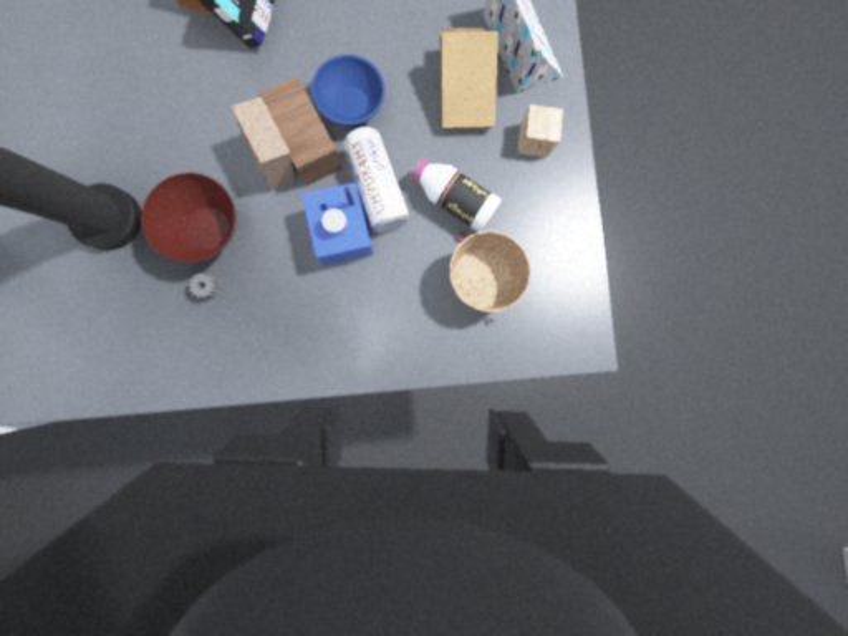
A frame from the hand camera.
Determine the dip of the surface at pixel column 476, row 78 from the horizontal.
27 degrees

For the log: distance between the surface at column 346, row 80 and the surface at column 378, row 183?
18.2 cm

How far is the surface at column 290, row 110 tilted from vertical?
90 degrees

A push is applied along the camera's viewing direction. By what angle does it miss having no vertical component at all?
85 degrees

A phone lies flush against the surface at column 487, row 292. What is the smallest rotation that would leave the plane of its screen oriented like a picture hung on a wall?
90 degrees

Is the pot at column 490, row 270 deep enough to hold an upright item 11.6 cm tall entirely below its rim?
no

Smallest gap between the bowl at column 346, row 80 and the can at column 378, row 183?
1.4 cm

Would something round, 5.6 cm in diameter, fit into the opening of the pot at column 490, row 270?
yes

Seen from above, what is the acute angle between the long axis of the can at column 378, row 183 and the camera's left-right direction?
70 degrees

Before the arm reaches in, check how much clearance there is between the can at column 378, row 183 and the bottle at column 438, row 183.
2.3 cm

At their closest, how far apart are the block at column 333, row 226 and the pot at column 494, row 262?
10.8 cm

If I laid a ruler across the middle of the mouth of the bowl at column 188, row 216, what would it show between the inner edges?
11.5 cm

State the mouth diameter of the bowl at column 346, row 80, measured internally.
9.4 cm

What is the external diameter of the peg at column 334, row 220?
2.9 cm

